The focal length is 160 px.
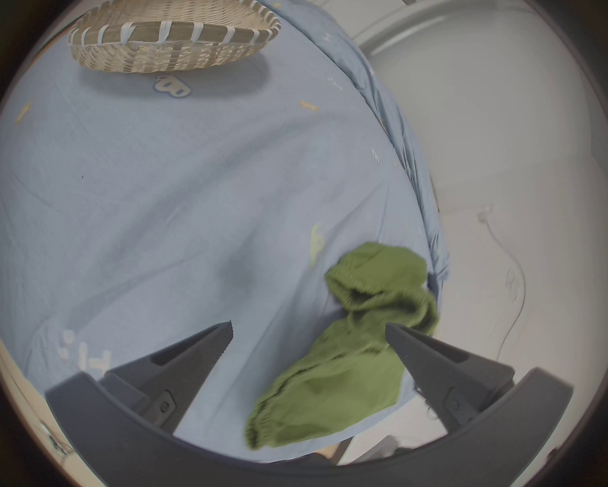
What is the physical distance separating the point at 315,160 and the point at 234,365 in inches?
10.10

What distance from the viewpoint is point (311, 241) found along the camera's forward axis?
0.630ft

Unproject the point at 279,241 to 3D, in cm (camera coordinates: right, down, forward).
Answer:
(-2.5, -0.3, 16.4)

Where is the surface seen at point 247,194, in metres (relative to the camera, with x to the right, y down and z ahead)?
(-0.054, -0.047, 0.145)

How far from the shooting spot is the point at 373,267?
22.9 cm

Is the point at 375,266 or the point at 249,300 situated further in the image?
the point at 375,266

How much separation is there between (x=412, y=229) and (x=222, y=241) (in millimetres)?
593

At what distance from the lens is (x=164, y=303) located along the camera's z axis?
3.61 inches

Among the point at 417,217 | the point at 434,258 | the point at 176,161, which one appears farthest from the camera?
the point at 434,258

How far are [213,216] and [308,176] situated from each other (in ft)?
0.422

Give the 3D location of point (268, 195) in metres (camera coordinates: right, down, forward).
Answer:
(-0.037, -0.050, 0.160)

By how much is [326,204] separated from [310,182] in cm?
3.6

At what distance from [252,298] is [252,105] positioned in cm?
21.8

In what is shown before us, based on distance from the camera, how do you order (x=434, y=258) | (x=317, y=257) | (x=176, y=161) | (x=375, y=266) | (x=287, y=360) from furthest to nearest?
(x=434, y=258) → (x=375, y=266) → (x=317, y=257) → (x=287, y=360) → (x=176, y=161)

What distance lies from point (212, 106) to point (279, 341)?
0.826 ft

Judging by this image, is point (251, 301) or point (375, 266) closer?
point (251, 301)

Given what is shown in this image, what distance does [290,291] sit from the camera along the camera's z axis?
16.5 centimetres

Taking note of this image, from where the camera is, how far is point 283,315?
15.6cm

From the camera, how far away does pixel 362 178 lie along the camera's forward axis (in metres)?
0.302

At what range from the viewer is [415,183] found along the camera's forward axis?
2.029 ft

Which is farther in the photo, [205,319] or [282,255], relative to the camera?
[282,255]

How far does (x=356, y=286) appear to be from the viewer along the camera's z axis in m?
0.192

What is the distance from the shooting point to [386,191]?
1.269 ft
